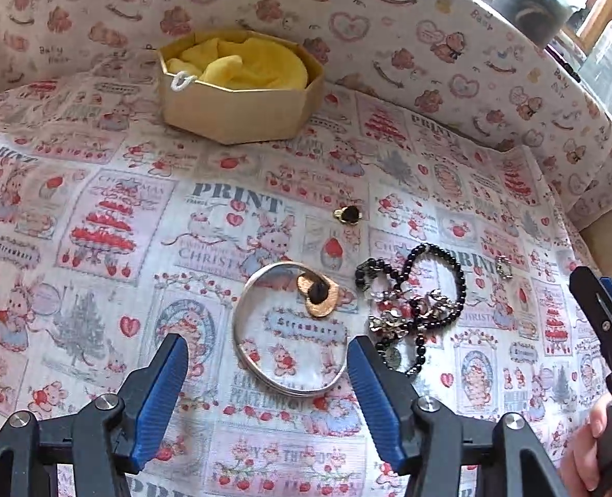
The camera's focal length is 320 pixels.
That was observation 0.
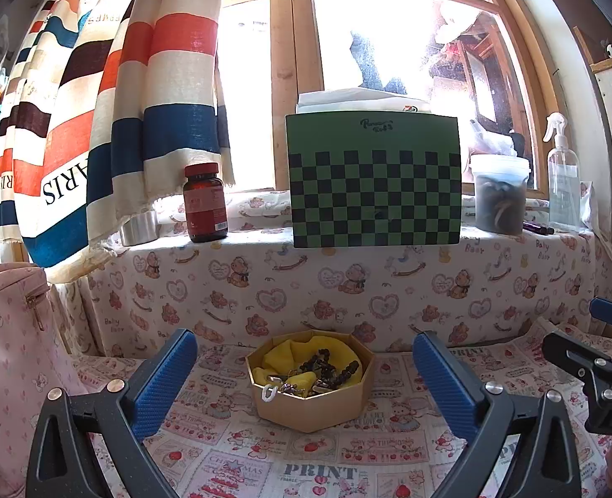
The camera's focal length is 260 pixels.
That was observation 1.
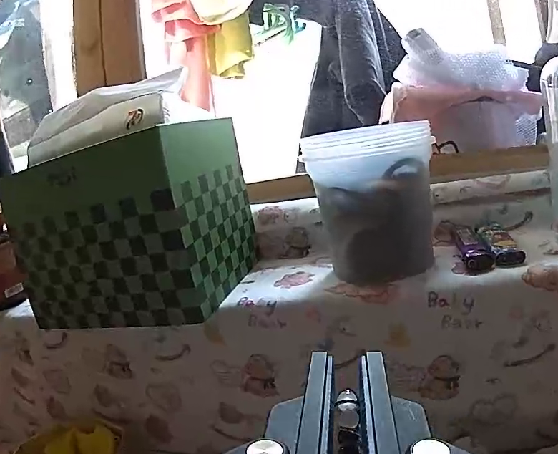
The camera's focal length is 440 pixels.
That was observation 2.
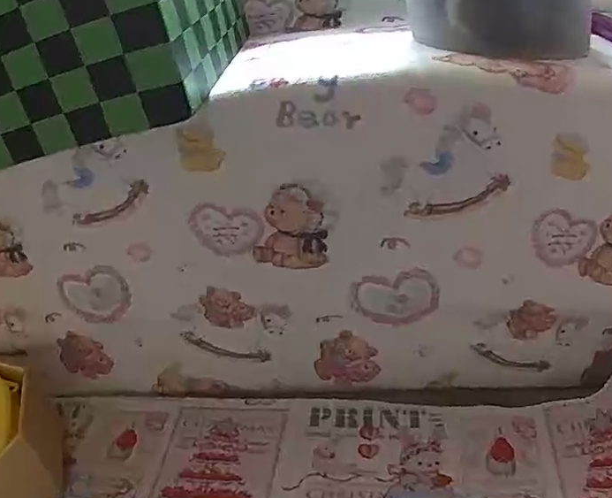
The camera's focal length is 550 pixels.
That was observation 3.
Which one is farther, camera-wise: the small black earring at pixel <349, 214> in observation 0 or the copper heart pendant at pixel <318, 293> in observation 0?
the small black earring
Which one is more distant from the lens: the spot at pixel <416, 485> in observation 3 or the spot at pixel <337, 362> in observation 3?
the spot at pixel <337, 362> in observation 3
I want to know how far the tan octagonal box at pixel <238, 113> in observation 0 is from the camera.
about 18 cm
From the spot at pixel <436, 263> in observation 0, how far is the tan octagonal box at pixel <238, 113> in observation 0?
about 16 cm
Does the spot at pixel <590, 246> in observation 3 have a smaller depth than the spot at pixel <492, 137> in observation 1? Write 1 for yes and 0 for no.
1
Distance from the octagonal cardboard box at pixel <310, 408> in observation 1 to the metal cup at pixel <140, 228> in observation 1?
about 36 cm
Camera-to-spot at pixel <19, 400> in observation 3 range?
about 23 cm
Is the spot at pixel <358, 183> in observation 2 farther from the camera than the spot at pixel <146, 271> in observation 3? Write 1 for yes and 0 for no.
1
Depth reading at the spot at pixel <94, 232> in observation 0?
about 14 cm
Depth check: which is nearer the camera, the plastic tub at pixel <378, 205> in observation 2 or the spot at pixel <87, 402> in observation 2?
the plastic tub at pixel <378, 205> in observation 2
